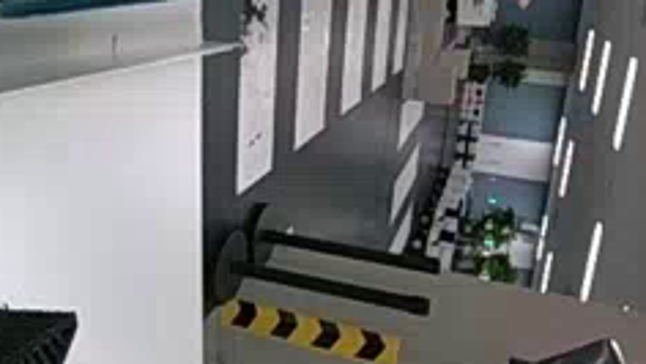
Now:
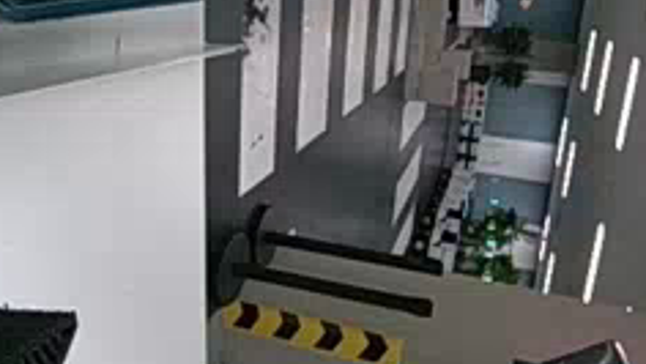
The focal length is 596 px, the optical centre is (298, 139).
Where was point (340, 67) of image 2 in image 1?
[338, 65]
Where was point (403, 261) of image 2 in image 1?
[402, 260]
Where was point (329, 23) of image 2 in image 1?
[328, 22]
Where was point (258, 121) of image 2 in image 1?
[256, 120]
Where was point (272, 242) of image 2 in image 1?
[270, 240]
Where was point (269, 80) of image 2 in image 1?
[267, 79]
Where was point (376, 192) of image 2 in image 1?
[374, 191]
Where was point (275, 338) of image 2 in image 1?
[272, 336]
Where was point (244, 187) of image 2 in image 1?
[242, 186]
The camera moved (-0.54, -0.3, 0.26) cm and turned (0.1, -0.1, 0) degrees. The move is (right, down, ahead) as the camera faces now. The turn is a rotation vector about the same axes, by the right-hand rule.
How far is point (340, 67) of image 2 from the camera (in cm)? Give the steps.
Match in image 1: (338, 65)
Lens distortion: small
Without the rotation = (338, 65) rotated by (-0.1, 0.1, 0) degrees = (339, 66)
Shift in x = 339 - 340 = -1 px, too small to triangulate
Depth ≈ 344.9 cm
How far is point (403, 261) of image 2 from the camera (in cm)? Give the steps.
Match in image 1: (402, 260)
Lens distortion: small
Without the rotation = (402, 260) rotated by (-0.1, 0.1, 0) degrees = (403, 261)
Shift in x = 403 - 403 = 0 px, too small to triangulate
Depth ≈ 270.8 cm
